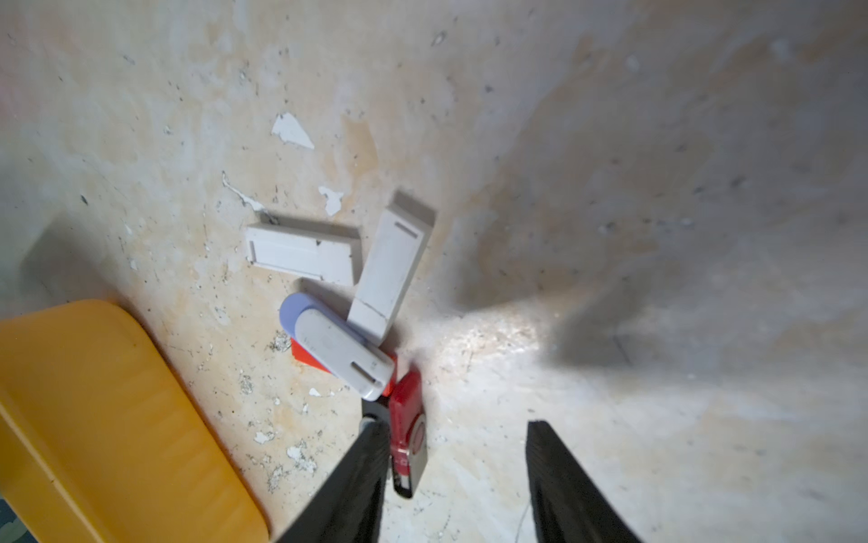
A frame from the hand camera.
Query: What's the left-right separation from the fingertips to the red flash drive at (405, 402)?
Result: left by 0.016 metres
Query: How far forward, along the gripper's axis, is the red flash drive at (405, 402) from the tips of the jaws?
Result: 0.026 metres
